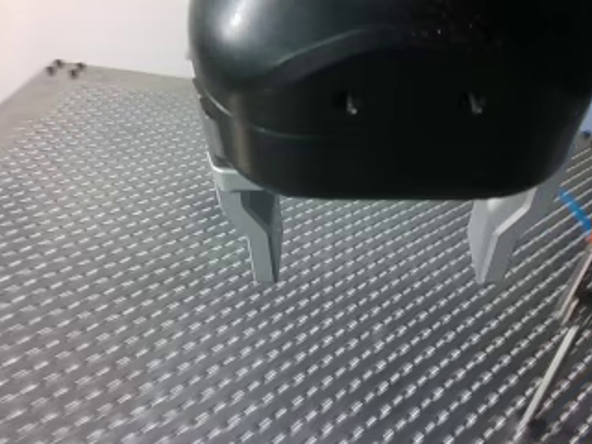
With the thin post located at x=576, y=298 set to zero depth, the spot at pixel x=452, y=402 sits at 77 mm.
With the spot at pixel x=269, y=391 set to zero depth, the spot at pixel x=71, y=269 sits at 87 mm.
With the spot at pixel x=97, y=221 set to zero depth, the spot at pixel x=143, y=124 sits at 167 mm.
The depth at the spot at pixel x=520, y=289 is 495 mm.
The spot at pixel x=350, y=250 has a depth from the camera of 523 mm.
